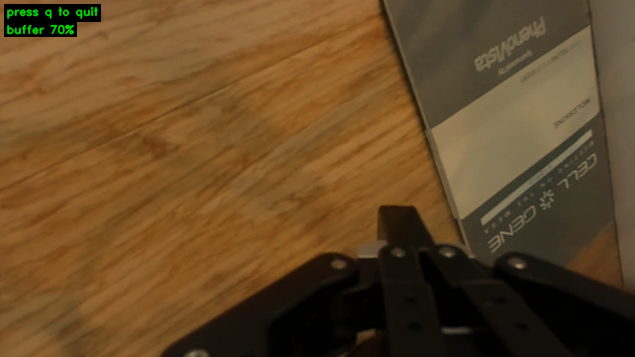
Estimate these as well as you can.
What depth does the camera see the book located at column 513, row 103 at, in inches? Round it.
about 9 in
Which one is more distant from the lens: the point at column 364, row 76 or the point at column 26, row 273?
the point at column 364, row 76
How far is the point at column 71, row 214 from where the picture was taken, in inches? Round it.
about 5 in
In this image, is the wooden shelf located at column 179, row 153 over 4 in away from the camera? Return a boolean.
true
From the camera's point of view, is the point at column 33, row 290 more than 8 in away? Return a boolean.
false
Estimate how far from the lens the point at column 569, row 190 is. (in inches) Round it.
about 11 in
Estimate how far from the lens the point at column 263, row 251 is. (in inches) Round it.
about 7 in
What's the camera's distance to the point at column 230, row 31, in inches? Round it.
about 6 in
